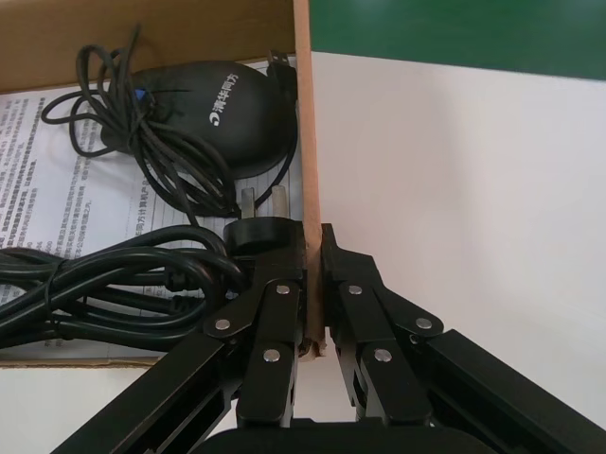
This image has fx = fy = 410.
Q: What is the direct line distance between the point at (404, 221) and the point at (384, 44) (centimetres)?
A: 12.1 centimeters
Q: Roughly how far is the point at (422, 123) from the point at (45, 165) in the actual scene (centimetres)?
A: 22.6 centimeters
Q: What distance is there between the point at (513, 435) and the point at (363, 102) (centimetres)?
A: 22.2 centimeters
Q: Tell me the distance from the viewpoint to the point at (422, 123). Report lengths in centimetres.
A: 24.8 centimeters
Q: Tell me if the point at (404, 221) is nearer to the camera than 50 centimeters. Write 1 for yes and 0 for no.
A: 1
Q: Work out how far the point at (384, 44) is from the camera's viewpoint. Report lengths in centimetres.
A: 27.1 centimeters
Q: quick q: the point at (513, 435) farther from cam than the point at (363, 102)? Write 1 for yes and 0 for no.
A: 0
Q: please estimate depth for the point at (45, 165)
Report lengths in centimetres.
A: 24.1 centimeters
